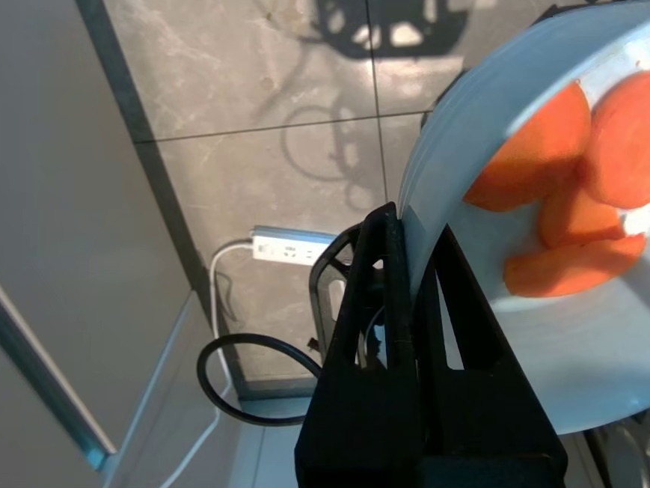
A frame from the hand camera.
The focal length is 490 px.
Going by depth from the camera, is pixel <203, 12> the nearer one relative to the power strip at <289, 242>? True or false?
true
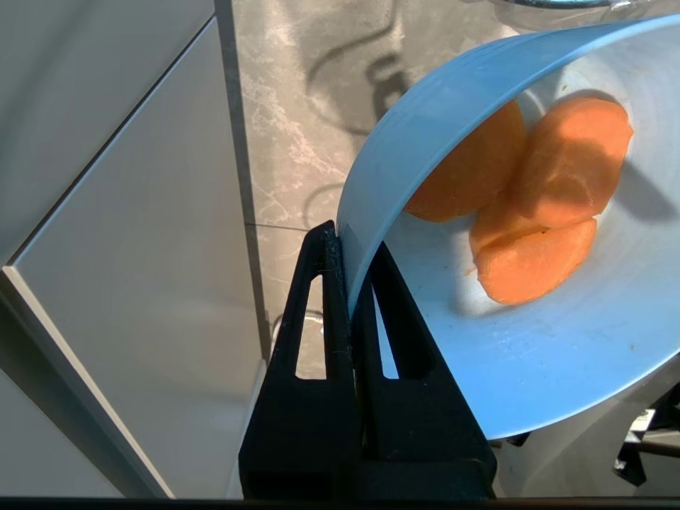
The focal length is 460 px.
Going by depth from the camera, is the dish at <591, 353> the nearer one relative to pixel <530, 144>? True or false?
false
